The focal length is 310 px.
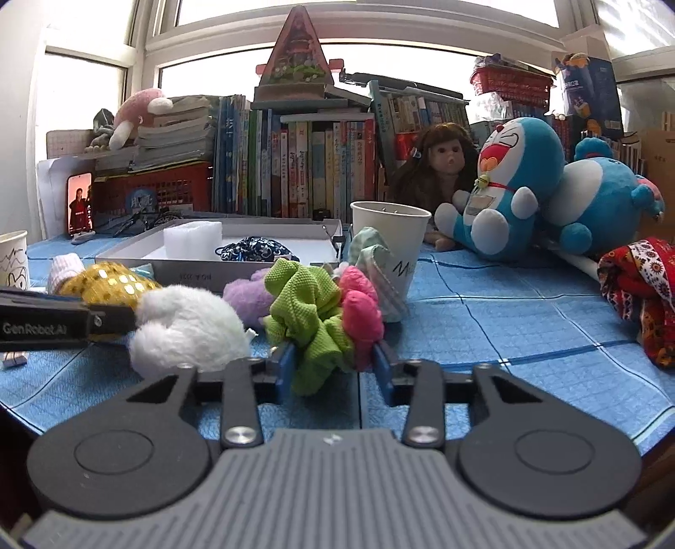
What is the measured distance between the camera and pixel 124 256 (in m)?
0.367

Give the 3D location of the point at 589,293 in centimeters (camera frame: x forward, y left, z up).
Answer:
(30.3, -32.6, -3.0)

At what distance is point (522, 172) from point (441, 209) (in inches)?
6.44

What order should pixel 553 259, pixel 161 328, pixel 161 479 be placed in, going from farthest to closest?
pixel 553 259, pixel 161 328, pixel 161 479

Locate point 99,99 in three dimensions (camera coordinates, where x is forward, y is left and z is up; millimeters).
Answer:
(635, 701, 509)

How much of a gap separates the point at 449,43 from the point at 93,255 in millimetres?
978

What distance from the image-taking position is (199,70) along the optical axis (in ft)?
2.558

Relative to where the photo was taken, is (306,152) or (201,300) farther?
(306,152)

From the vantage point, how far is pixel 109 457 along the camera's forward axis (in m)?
0.040

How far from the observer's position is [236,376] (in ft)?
0.275

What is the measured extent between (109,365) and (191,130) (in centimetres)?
57.3

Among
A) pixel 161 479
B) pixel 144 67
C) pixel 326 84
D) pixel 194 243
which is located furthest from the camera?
pixel 144 67

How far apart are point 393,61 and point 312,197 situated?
1.534 ft

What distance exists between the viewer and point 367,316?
0.437ft

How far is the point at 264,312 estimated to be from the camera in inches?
9.06

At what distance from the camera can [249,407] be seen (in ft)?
0.223

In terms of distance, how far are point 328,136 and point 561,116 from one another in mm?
602

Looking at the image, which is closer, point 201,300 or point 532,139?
point 201,300

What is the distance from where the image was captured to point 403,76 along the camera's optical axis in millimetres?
735

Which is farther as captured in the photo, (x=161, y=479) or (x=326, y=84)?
(x=326, y=84)

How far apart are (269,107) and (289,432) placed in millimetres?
699

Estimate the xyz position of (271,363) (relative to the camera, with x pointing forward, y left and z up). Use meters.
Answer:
(0.106, 0.022, -0.033)

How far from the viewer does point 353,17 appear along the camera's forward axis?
2.170 ft
